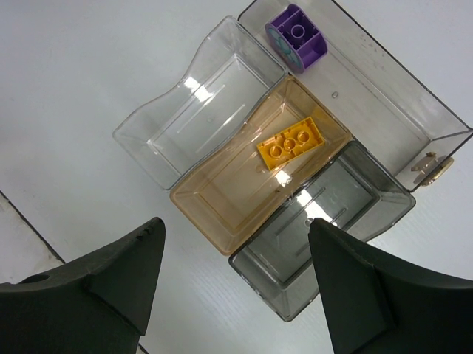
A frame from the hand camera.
Given the long bin at (384, 96) and the yellow brick at (290, 140), which one is closer to the end-effector's fingertips?

The yellow brick.

Could you check whether the gripper is right or left of the amber bin at (222, 195) in this image?

Right.

Using the wrist camera's axes, express the position of the long bin at (384, 96) relative to the grey bin at (288, 246) as left/right, up/down and forward/back distances.

104mm right; 166mm up; 7mm back.

Would going 300mm forward take the gripper's fingertips beyond the amber bin at (222, 195)? Yes or no?

Yes.

For moving the amber bin at (222, 195) to the long bin at (384, 96), state the direction in the image: up or down.

Up.

